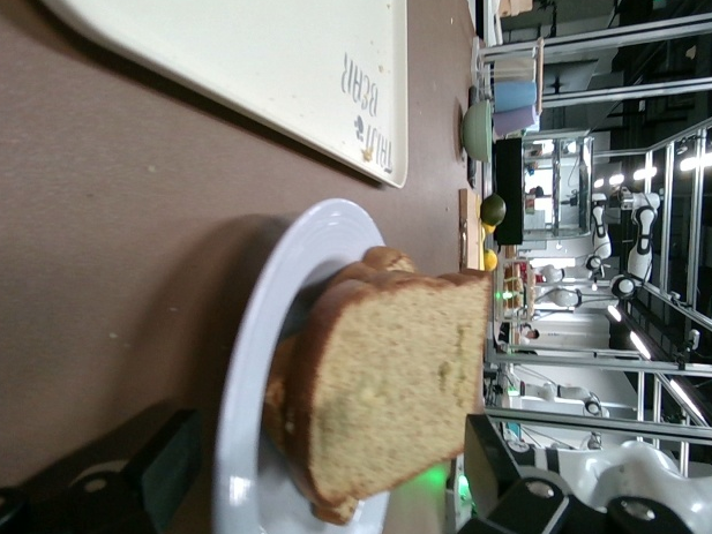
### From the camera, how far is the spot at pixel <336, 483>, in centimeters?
Somewhere near 19.6 centimeters.

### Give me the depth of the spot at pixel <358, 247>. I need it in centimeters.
It's 25.8 centimeters away.

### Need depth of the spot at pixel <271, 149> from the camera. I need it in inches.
Close to 9.1 inches.

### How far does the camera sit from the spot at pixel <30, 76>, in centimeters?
About 11.8 centimeters from the camera.

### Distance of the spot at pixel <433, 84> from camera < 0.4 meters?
no

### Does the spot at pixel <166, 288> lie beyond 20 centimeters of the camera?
no

